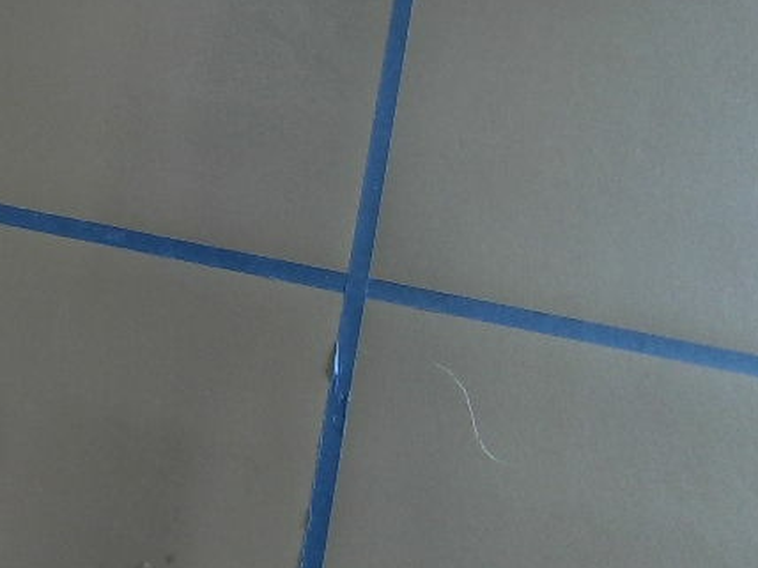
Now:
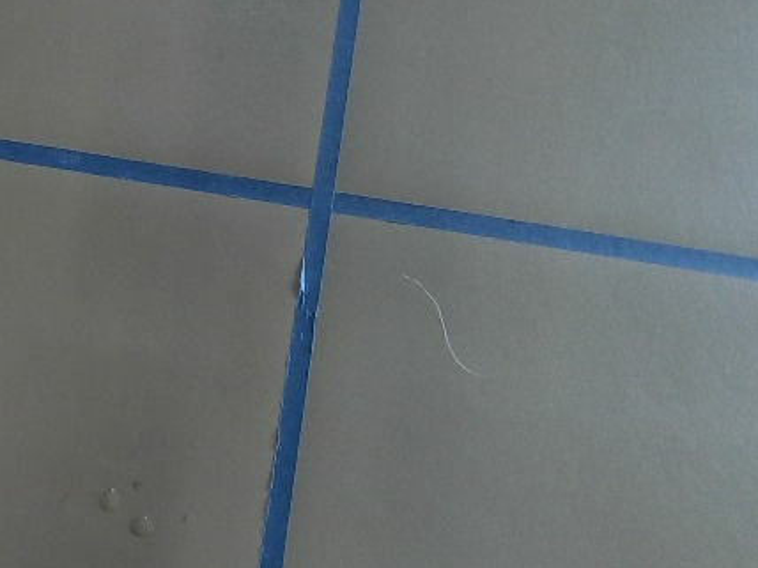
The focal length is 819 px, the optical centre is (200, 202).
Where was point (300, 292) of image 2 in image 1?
[333, 375]
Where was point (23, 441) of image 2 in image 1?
[62, 512]
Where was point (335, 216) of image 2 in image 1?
[369, 301]
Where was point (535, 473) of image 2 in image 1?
[558, 563]
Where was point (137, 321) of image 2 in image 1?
[175, 397]
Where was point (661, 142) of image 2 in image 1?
[684, 241]
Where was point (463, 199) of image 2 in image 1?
[492, 289]
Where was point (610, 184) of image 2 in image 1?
[634, 281]
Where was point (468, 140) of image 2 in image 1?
[498, 233]
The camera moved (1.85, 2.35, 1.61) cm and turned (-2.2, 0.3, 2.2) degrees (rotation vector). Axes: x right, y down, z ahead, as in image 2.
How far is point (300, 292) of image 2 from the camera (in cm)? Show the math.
Match in image 1: (333, 375)
Lens distortion: small
With the camera's turn undone = (333, 375) rotated by (2.2, -0.3, -2.2) degrees = (334, 337)
Disparity in y = 337 - 292 = 45 px
Pixels from centre = 337 - 202 = 135 px
Depth = (focal length * move down - pixels from centre * move ahead) / disparity = (819 * 2.35 - 135 * 1.61) / 45 = (1924.65 - 217.35) / 45 = 1707.3 / 45 = 37.9 cm
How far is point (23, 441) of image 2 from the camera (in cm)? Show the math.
Match in image 1: (62, 512)
Lens distortion: small
With the camera's turn undone = (62, 512) rotated by (2.2, -0.3, -2.2) degrees = (71, 482)
Disparity in x = 71 - 23 = 48 px
Pixels from centre = 71 - 200 = -129 px
Depth = (focal length * move right - pixels from centre * move ahead) / disparity = (819 * 1.85 - (-129) * 1.61) / 48 = (1515.15 - (-207.69)) / 48 = 1722.84 / 48 = 35.9 cm
